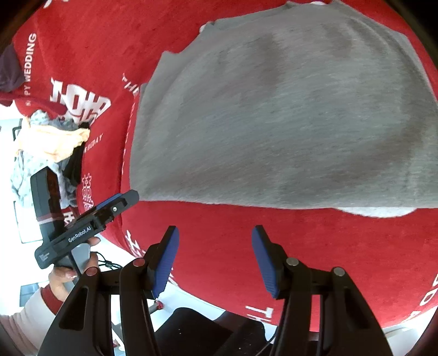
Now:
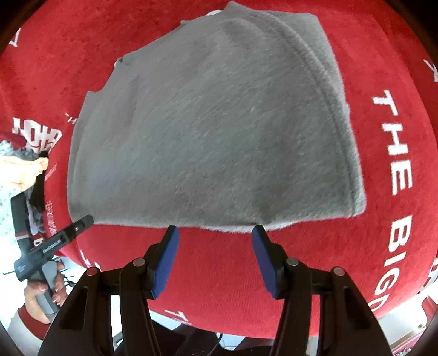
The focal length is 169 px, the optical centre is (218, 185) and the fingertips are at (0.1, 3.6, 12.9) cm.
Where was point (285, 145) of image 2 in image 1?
[421, 142]
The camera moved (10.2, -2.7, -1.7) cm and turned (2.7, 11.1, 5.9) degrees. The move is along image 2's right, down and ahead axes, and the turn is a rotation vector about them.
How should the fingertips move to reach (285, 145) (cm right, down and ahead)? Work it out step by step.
Match in image 1: (421, 142)
Lens distortion: too large to triangulate
Depth ≈ 11.0 cm
Right of the camera ≈ 4.8 cm
Down from the camera ≈ -2.9 cm
From the fingertips = (right, down, depth) − fingertips = (4.8, -2.9, 11.0) − (0.1, 3.6, 12.9) = (4.7, -6.5, -1.9) cm
Would the fingertips close on that exact spot? no
